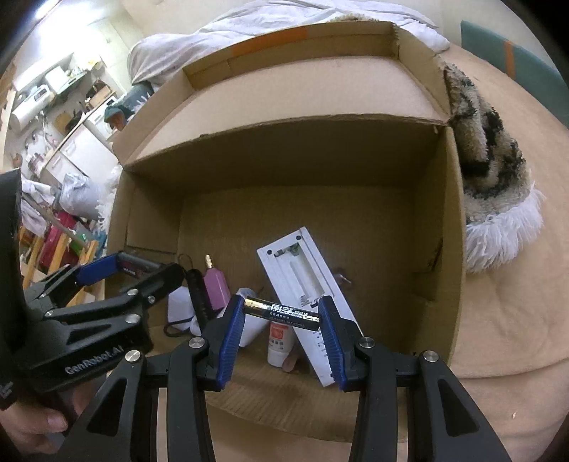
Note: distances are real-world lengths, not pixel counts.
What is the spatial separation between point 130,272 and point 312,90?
0.203m

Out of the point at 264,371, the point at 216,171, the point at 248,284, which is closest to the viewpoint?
the point at 264,371

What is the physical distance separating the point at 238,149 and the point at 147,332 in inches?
5.25

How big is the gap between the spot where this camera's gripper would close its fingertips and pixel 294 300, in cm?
3.0

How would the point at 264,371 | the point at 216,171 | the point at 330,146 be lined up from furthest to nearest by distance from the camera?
the point at 216,171 → the point at 264,371 → the point at 330,146

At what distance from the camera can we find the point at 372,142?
0.118 m

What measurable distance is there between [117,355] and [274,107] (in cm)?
16.8

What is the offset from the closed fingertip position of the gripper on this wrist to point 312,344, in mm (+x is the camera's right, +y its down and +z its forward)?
(20, 34, 16)

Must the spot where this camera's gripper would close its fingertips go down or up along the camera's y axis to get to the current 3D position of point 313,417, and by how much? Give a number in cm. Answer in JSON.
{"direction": "down", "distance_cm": 7.1}

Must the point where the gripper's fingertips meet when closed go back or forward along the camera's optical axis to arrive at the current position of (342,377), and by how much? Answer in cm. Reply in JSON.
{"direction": "back", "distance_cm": 6.6}

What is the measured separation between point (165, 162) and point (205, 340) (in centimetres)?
16.6

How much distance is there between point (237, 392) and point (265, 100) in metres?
0.215

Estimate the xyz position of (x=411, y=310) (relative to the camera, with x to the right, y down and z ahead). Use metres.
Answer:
(0.107, 0.053, 0.154)

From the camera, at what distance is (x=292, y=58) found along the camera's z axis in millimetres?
189

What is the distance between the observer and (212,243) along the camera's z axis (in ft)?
0.793

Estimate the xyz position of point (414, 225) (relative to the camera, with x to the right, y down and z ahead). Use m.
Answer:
(0.116, -0.019, 0.168)

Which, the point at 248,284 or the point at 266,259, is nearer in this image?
the point at 266,259

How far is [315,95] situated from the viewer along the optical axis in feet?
0.392

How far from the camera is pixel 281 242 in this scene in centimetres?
17.5

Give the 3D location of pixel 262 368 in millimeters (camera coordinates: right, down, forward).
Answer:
(-18, 108, 173)

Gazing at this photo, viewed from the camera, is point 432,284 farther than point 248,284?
No

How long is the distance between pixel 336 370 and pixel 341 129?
122mm

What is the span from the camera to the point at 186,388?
51 millimetres

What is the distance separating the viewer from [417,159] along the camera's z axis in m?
0.122

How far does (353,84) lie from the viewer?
4.67 inches

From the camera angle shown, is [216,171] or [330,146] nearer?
[330,146]

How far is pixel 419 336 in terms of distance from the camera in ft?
0.400
